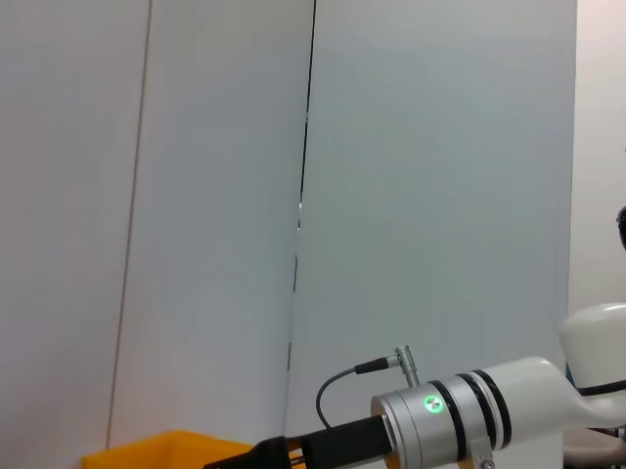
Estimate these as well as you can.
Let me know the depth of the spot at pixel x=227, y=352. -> around 30.4 inches
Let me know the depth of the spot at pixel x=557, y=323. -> around 32.1 inches
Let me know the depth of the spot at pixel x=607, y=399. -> around 18.4 inches
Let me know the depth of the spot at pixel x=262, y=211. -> around 33.3 inches
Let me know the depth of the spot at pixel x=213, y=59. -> around 28.1 inches
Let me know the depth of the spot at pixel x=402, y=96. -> around 36.0 inches
